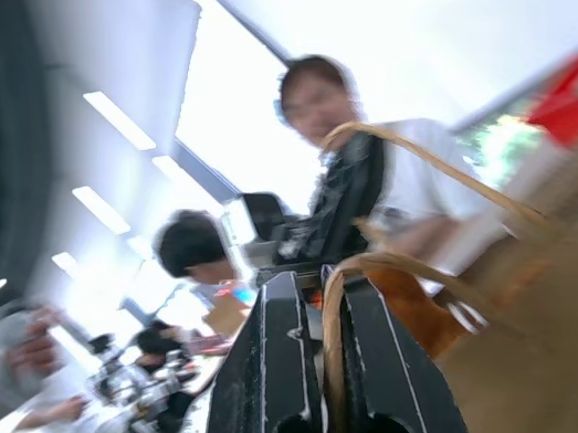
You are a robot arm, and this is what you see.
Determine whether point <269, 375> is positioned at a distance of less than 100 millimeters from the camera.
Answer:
yes
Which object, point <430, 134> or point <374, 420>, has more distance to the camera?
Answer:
point <430, 134>
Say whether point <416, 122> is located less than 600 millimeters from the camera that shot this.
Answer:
no
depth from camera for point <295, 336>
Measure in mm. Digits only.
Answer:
70
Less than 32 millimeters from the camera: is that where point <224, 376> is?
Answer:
no
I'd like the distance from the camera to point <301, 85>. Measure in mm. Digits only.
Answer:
927
